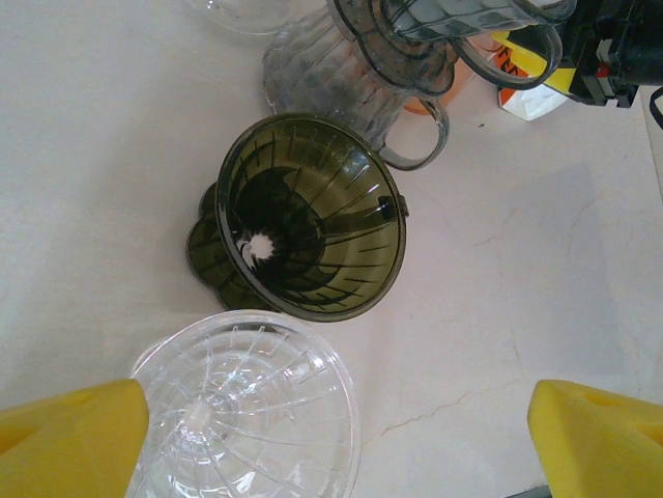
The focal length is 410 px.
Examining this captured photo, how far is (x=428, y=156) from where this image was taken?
0.37 m

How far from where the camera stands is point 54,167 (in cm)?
21.4

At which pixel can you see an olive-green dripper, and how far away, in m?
[312,217], 0.256 m

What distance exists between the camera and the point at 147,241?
0.758 ft

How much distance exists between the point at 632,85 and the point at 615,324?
0.33 meters

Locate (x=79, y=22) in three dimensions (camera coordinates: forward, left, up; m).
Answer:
(0.235, 0.148, 0.132)

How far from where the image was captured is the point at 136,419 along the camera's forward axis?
0.294 feet

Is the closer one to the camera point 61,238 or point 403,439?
point 61,238

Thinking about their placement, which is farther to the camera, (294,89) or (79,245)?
(294,89)

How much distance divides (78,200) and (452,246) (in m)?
0.29

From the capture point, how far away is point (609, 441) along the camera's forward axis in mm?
68

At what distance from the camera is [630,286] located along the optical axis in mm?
537

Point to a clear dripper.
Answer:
[249, 410]

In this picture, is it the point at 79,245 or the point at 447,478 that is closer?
the point at 79,245

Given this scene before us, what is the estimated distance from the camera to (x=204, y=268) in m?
0.23

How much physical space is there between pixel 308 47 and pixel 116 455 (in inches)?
8.99

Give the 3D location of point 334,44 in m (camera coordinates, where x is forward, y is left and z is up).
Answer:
(0.226, -0.001, 0.114)

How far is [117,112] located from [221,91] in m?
0.07

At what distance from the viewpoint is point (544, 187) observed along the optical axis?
473mm
